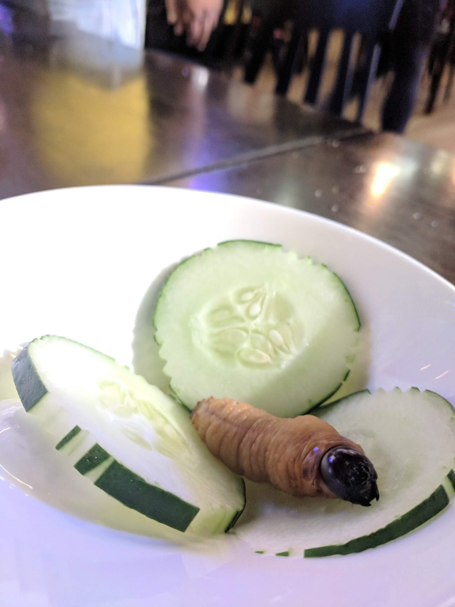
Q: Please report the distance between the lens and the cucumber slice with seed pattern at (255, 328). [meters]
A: Maybe 0.17 m.
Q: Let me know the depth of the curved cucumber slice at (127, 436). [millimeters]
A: 136 mm or so.
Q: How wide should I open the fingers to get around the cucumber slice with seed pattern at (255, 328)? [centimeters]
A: About 5 cm.
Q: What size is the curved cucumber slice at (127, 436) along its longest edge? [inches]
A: Maybe 2 in.
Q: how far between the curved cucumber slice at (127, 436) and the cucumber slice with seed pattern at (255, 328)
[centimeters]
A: Straight line: 5 cm.
